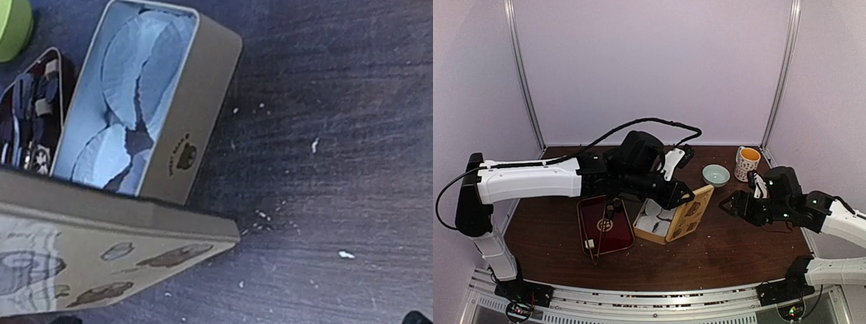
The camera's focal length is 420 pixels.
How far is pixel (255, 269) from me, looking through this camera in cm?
26.8cm
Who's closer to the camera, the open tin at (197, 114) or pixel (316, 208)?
pixel (316, 208)
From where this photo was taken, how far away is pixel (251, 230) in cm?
27.3cm
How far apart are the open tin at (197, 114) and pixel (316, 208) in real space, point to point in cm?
10.2cm
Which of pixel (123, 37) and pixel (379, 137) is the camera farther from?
pixel (123, 37)
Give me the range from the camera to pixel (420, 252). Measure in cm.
20.5cm
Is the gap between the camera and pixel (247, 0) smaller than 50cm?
yes
